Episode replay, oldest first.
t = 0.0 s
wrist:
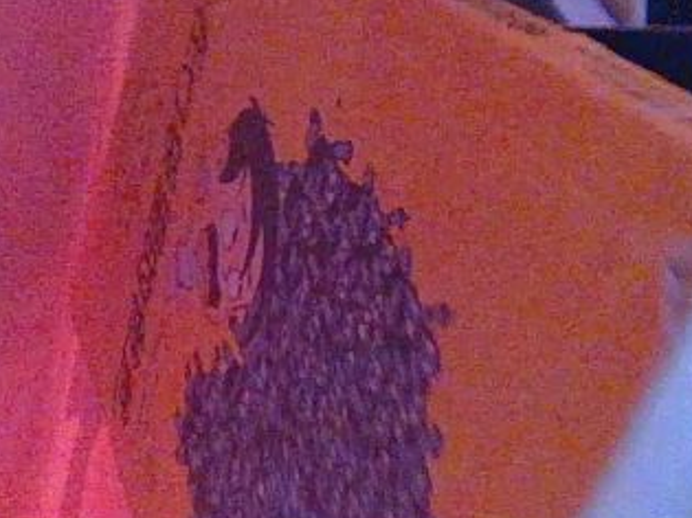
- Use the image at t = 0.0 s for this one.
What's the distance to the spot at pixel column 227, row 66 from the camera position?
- 14.9 centimetres from the camera.
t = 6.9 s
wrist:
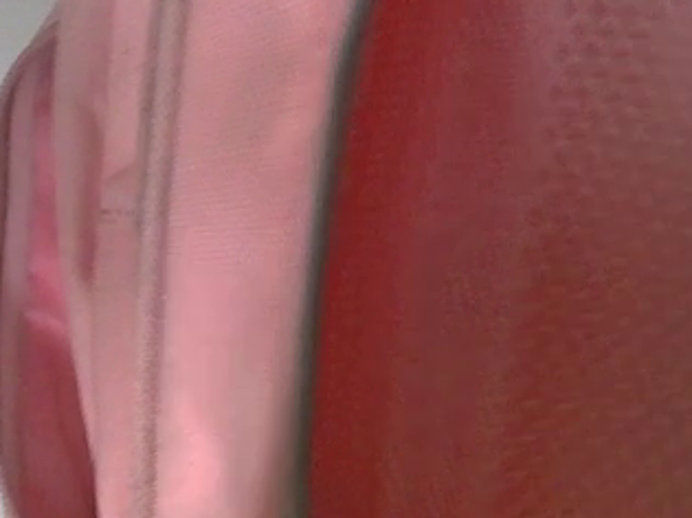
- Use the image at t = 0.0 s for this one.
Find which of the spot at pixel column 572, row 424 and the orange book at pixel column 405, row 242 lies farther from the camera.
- The farther one is the orange book at pixel column 405, row 242.
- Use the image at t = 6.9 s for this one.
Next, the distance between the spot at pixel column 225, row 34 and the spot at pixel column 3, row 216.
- 11.1 centimetres or so.
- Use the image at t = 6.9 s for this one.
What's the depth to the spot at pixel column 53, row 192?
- Around 18.8 centimetres.
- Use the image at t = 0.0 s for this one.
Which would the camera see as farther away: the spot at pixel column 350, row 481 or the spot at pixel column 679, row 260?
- The spot at pixel column 350, row 481 is the more distant one.
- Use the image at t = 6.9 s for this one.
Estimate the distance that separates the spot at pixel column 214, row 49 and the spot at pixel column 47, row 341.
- Roughly 10.5 centimetres in a straight line.
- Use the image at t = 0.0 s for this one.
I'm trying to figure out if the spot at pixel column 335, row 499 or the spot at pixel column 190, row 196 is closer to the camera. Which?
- The spot at pixel column 335, row 499, it seems.
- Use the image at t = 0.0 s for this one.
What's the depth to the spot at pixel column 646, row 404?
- Its depth is about 7.3 centimetres.
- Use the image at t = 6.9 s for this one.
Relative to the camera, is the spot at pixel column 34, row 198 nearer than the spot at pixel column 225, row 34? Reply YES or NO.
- NO
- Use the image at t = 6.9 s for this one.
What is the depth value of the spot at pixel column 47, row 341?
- Somewhere near 18.8 centimetres.
